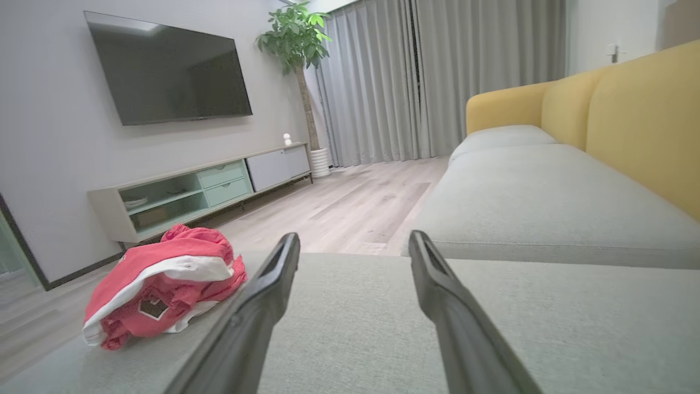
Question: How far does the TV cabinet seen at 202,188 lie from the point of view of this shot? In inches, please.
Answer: Around 79.3 inches.

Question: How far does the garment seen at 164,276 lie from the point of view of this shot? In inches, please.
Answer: Around 13.2 inches.

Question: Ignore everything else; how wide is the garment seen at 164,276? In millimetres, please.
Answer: Around 135 millimetres.

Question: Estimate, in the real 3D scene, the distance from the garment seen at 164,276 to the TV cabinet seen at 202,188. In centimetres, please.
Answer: Around 191.9 centimetres.

